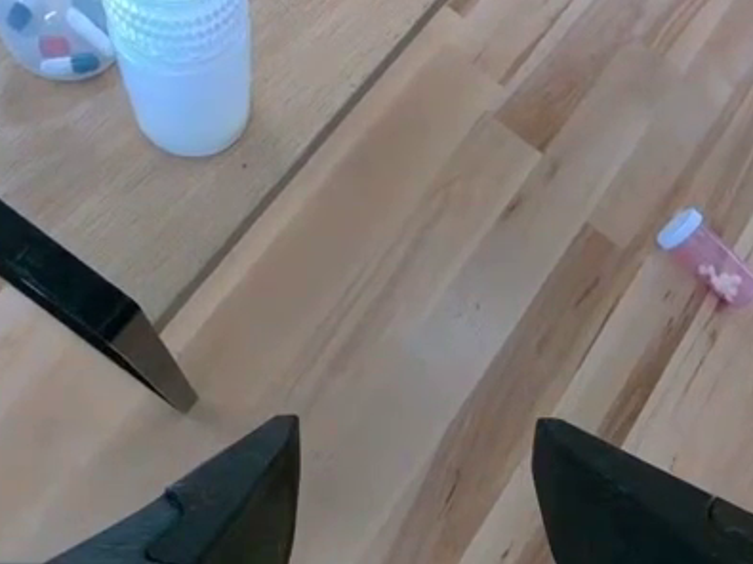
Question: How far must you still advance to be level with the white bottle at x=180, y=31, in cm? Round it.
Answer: 5

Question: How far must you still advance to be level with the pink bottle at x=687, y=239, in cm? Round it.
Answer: 28

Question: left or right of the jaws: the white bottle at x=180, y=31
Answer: left

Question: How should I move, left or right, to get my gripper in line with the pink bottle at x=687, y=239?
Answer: right

